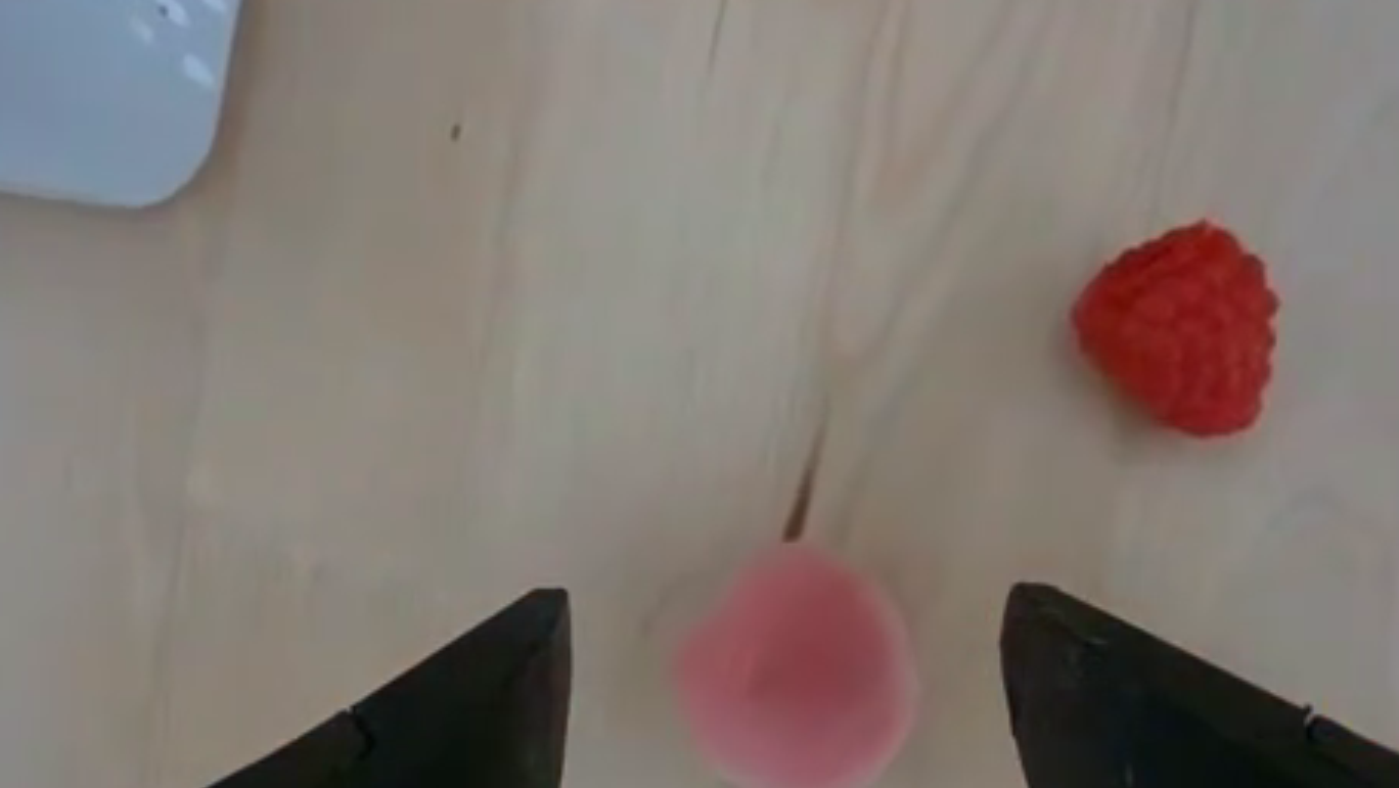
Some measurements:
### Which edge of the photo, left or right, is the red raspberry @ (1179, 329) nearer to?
right

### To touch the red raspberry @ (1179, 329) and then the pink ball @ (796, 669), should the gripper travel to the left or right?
left

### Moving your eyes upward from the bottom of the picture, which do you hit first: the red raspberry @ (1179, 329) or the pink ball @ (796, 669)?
the pink ball

